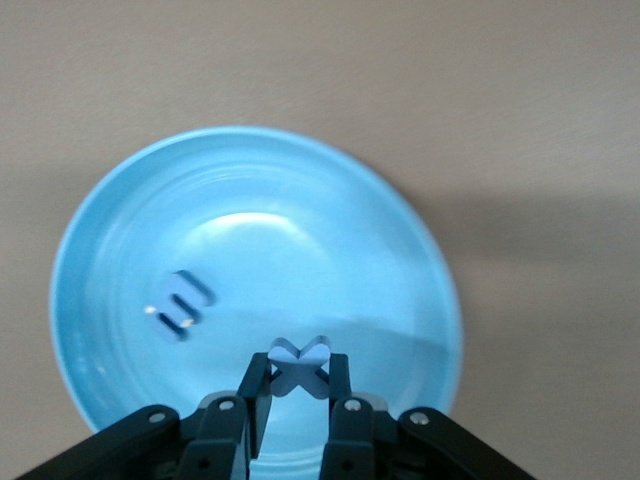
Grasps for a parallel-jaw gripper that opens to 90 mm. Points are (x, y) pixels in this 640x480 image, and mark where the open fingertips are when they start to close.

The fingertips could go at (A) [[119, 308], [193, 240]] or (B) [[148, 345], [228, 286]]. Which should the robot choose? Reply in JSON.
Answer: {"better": "B", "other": "slips"}

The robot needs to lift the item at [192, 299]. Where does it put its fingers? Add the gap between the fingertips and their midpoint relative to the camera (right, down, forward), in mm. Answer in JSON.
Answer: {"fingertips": [[135, 360], [226, 248]], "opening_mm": 85, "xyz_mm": [-77, 33, 205]}

